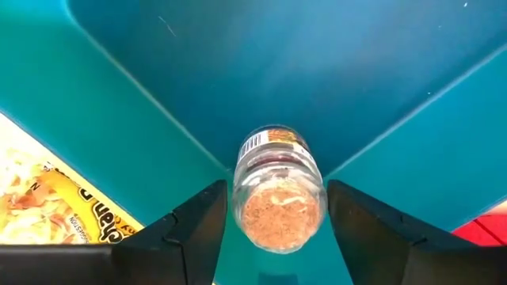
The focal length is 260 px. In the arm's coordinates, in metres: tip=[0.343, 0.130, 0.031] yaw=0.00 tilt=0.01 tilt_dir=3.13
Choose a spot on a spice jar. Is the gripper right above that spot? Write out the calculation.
Spice jar: pixel (279, 190)
Going straight down, the gripper lands at: (279, 189)
Offset right in the image ≈ -0.002 m
Offset up in the image ≈ 0.011 m
Image right, in the arm's axes = (cos(yaw), sin(yaw)) = (cos(0.00), sin(0.00)) = (1.000, 0.000)
Image up, in the arm's axes = (-sin(yaw), cos(yaw)) = (0.000, 1.000)
Move = offset right * image right + offset up * image up = -0.002 * (1.000, 0.000) + 0.011 * (0.000, 1.000) = (-0.002, 0.011) m
Target = tip + move = (0.343, 0.130) + (-0.002, 0.011) = (0.341, 0.141) m
Length of the move = sqrt((-0.002)^2 + 0.011^2) = 0.011 m
Lined up (within 0.02 m)? 0.011 < 0.02, so yes
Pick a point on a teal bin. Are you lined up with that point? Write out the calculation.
Teal bin: pixel (261, 72)
Going straight down, the gripper lands at: (279, 189)
Offset right in the image ≈ -0.008 m
Offset up in the image ≈ 0.045 m
Image right, in the arm's axes = (cos(yaw), sin(yaw)) = (cos(0.00), sin(0.00)) = (1.000, 0.000)
Image up, in the arm's axes = (-sin(yaw), cos(yaw)) = (0.000, 1.000)
Move = offset right * image right + offset up * image up = -0.008 * (1.000, 0.000) + 0.045 * (0.000, 1.000) = (-0.008, 0.045) m
Target = tip + move = (0.343, 0.130) + (-0.008, 0.045) = (0.335, 0.175) m
Length of the move = sqrt((-0.008)^2 + 0.045^2) = 0.046 m
Lined up (within 0.02 m)? 0.046 >= 0.02, so no
